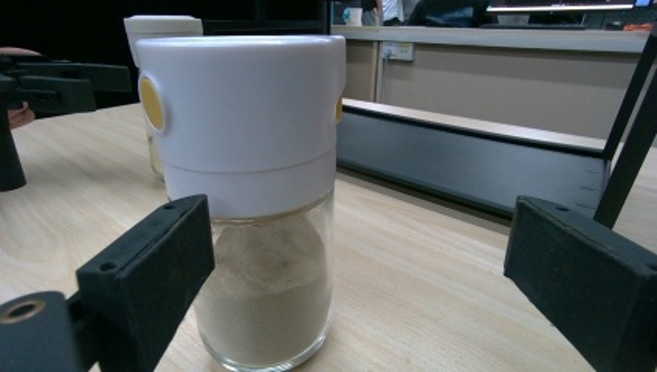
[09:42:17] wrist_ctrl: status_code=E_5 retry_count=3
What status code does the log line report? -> The log line reports status code E_5.
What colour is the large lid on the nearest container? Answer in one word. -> White
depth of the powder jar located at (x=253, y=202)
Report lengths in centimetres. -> Depth: 10.1 centimetres.
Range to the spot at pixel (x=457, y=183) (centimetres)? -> I'd say 30.4 centimetres.
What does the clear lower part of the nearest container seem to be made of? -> Glass or clear plastic
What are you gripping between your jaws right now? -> Nothing, the jaws are open
